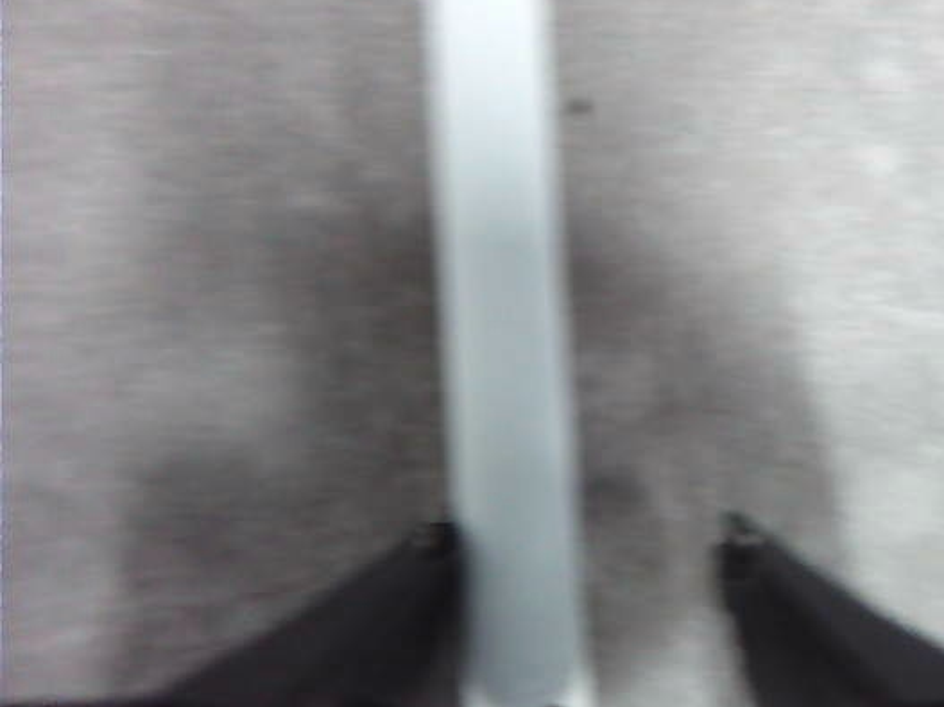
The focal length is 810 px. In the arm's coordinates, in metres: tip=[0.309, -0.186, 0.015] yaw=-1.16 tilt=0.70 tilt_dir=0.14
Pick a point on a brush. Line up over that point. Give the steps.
Brush: at (504, 398)
Spot straight below the gripper: (578, 547)
Error right in the image: about -0.016 m
Error up in the image: about 0.021 m
Image right, in the arm's axes = (cos(yaw), sin(yaw)) = (cos(-1.16), sin(-1.16)) = (0.399, -0.917)
Image up, in the arm's axes = (-sin(yaw), cos(yaw)) = (0.917, 0.399)
Move = error right * image right + error up * image up = -0.016 * (0.399, -0.917) + 0.021 * (0.917, 0.399) = (0.013, 0.023) m
New position = tip + move = (0.309, -0.186) + (0.013, 0.023) = (0.322, -0.163) m
Distance to move = sqrt(0.013^2 + 0.023^2) = 0.026 m
Lined up before the move (within 0.02 m)? 0.026 >= 0.02, so no
